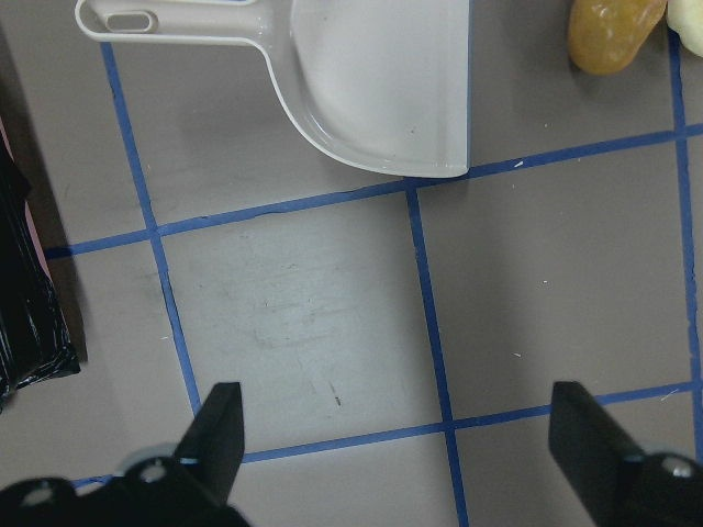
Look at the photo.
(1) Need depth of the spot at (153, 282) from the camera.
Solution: around 479 millimetres
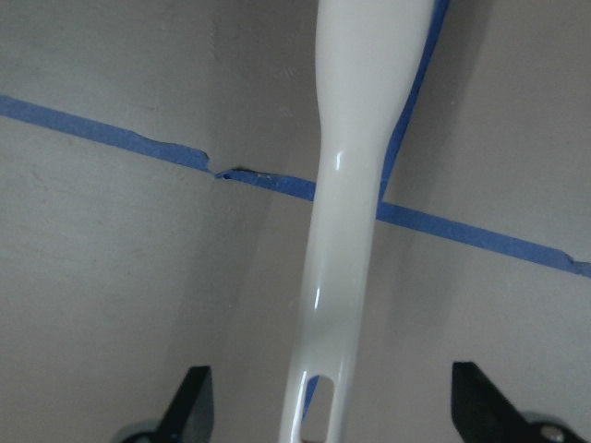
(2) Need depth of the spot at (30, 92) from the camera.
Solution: around 208 millimetres
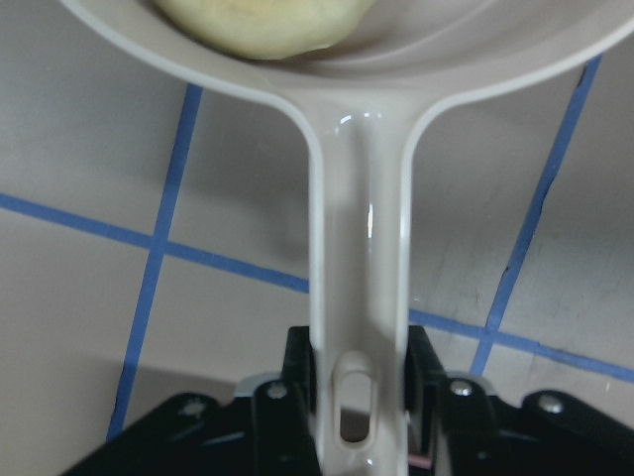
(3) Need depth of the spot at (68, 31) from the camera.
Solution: around 283 millimetres
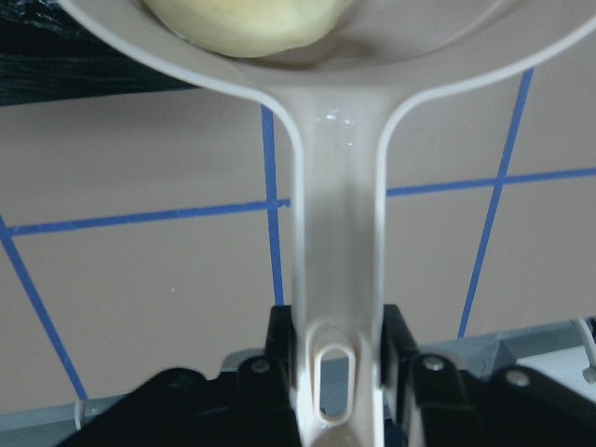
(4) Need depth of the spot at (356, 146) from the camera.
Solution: around 146 millimetres
